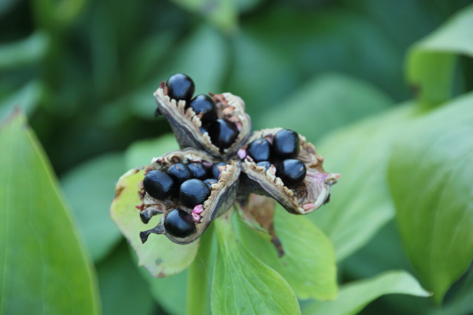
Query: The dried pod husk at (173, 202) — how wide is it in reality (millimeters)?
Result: 20 millimeters.
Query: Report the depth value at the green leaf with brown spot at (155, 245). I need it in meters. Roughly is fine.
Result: 0.19 meters.
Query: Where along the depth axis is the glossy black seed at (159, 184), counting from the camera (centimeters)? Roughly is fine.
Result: 18 centimeters.
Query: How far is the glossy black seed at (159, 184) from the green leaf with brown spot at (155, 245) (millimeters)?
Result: 22 millimeters.
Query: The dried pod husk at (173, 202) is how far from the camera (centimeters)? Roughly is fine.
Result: 18 centimeters.
